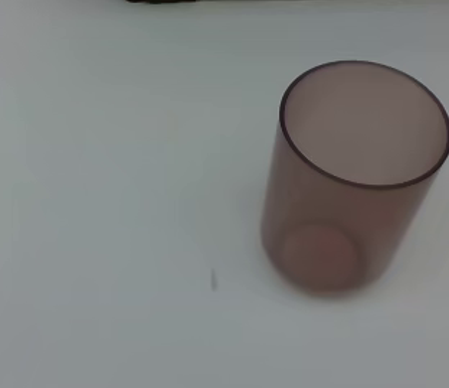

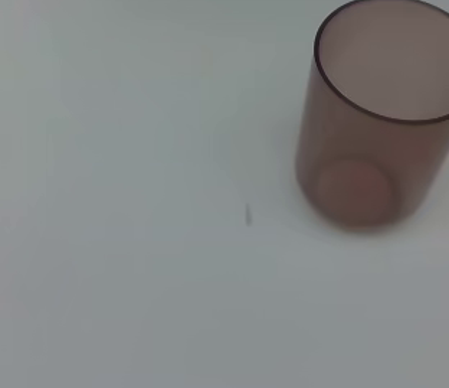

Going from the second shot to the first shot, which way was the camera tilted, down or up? up
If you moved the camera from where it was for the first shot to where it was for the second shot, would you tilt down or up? down
